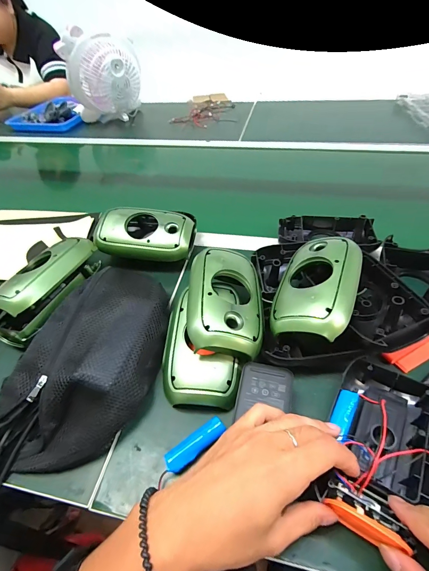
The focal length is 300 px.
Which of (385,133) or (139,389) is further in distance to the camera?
(385,133)

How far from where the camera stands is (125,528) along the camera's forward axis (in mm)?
213

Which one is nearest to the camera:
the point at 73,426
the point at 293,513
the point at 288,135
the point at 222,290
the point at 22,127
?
the point at 293,513

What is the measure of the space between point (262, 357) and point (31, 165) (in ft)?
5.08

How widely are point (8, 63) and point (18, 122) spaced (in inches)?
20.17

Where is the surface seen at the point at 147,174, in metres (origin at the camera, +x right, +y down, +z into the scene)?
(-0.283, -0.466, 1.272)

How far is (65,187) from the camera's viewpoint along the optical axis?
1597 millimetres

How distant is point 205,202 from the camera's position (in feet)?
4.82

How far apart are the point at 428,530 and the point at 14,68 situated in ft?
6.23

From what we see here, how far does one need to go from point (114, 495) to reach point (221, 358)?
17.0 centimetres

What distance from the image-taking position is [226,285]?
1.331ft

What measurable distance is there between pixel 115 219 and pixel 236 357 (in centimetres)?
29.4

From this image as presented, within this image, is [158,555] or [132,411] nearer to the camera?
[158,555]

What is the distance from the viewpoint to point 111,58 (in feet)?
3.09

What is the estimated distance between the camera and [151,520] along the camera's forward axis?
0.21m

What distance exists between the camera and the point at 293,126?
1165mm

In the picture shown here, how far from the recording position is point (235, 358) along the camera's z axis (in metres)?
0.35

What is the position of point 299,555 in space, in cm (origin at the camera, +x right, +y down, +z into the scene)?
(7.2, 22.7, 25.4)

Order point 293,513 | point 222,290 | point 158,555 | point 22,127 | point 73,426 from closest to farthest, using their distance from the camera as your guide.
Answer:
point 158,555
point 293,513
point 73,426
point 222,290
point 22,127

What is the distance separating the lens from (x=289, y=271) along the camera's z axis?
0.39 meters

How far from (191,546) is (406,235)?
4.122ft

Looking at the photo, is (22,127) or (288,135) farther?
(288,135)

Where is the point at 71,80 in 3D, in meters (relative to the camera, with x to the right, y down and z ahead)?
(-0.452, -0.649, 0.958)
